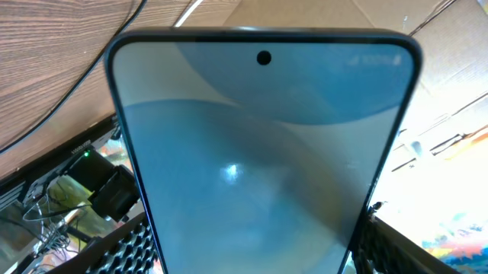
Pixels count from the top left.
- EE-frame delta to the phone at (260, 111): right by 0.2 in; up by 1.9 in; back by 0.3 in
